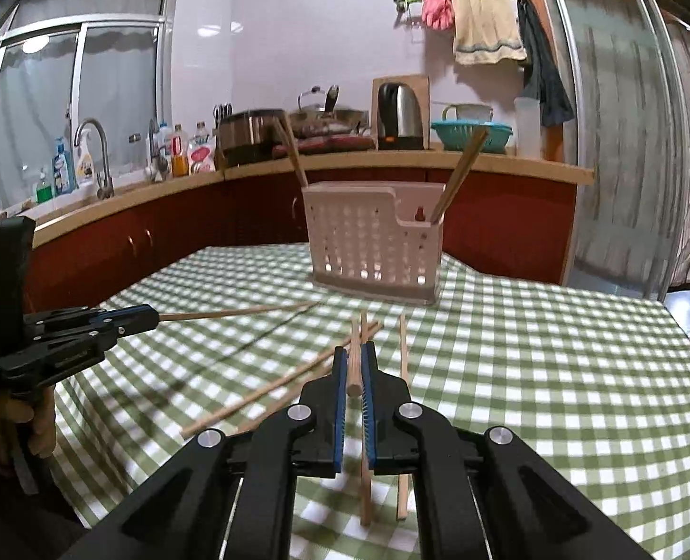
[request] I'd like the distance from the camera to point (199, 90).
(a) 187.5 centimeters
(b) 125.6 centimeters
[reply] (b) 125.6 centimeters
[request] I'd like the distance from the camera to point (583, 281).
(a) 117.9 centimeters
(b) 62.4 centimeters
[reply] (a) 117.9 centimeters
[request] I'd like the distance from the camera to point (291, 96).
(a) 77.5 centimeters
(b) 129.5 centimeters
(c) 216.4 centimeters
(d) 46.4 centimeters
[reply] (b) 129.5 centimeters
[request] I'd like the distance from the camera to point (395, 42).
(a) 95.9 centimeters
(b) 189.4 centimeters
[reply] (a) 95.9 centimeters
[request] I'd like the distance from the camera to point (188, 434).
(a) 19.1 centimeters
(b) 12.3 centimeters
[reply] (a) 19.1 centimeters
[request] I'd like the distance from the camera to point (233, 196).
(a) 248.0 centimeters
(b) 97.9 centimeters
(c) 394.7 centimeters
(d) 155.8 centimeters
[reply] (b) 97.9 centimeters
